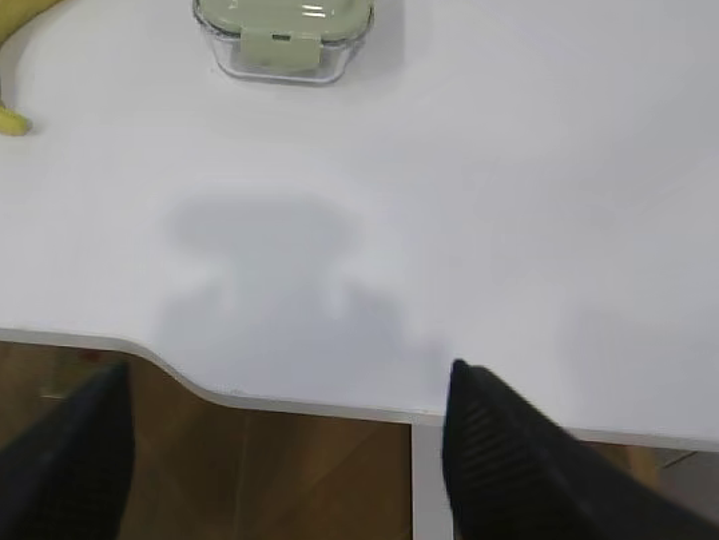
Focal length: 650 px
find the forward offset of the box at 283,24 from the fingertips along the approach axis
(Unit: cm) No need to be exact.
29 cm
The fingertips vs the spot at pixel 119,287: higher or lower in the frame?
lower
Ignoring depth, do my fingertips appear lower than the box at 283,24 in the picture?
yes
